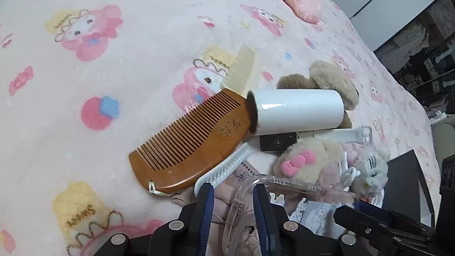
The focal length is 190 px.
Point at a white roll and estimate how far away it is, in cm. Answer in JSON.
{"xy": [277, 111], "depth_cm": 15.8}
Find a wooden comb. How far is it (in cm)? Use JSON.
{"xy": [198, 141], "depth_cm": 14.2}
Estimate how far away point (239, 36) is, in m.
0.226
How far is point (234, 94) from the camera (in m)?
0.179
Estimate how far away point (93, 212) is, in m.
0.097
